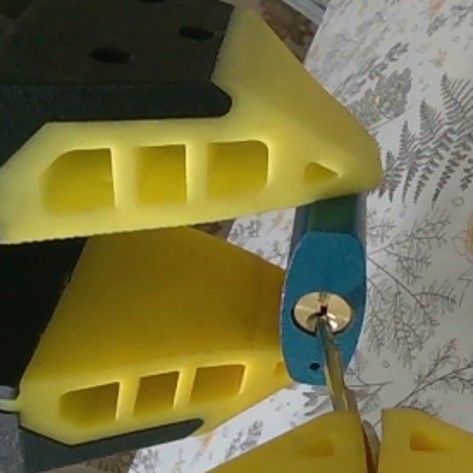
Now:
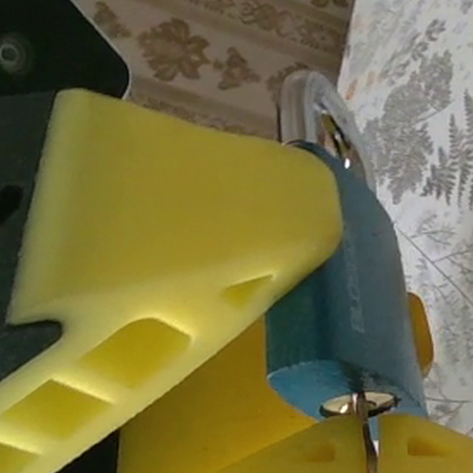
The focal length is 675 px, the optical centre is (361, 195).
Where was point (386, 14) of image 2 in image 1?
[346, 43]
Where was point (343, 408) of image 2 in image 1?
moved
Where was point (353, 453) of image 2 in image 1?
on the gripper
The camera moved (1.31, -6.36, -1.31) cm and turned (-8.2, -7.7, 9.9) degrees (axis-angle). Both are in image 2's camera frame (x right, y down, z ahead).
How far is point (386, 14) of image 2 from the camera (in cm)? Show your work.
Match in image 1: (346, 43)
Lens distortion: small
Corrected for the turn = (346, 43) rotated by (8.2, 7.7, -9.9) degrees = (402, -66)
Disparity in y = -66 − 14 = -80 px
Pixels from centre = -66 − 195 = -261 px
Depth = (focal length × move down − pixels from centre × move ahead) / disparity = (675 × (-6.36) − (-261) × (-1.31)) / (-80) = (-4293 − 341.91) / (-80) = -4634.91 / (-80) = 57.9 cm
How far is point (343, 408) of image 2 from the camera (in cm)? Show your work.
Match in image 1: it moved, so can't triangulate
Depth ≈ 9.2 cm
